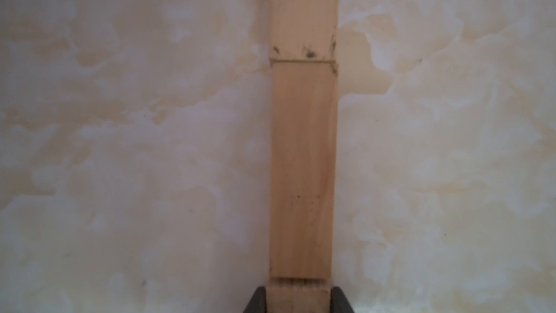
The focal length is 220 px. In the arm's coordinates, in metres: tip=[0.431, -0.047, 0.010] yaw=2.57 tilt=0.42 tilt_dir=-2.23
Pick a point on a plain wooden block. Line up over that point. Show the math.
Plain wooden block: at (296, 216)
Going straight down, the gripper lands at: (299, 297)
Offset right in the image: about -0.001 m
Offset up in the image: about 0.037 m
Image right, in the arm's axes = (cos(yaw), sin(yaw)) = (cos(2.57), sin(2.57)) = (-0.841, 0.541)
Image up, in the arm's axes = (-sin(yaw), cos(yaw)) = (-0.541, -0.841)
Move = offset right * image right + offset up * image up = -0.001 * (-0.841, 0.541) + 0.037 * (-0.541, -0.841) = (-0.019, -0.032) m
Target = tip + move = (0.431, -0.047) + (-0.019, -0.032) = (0.412, -0.079) m
Distance to move = sqrt((-0.019)^2 + (-0.032)^2) = 0.037 m
Already lined up (within 0.02 m)? 0.037 >= 0.02, so no
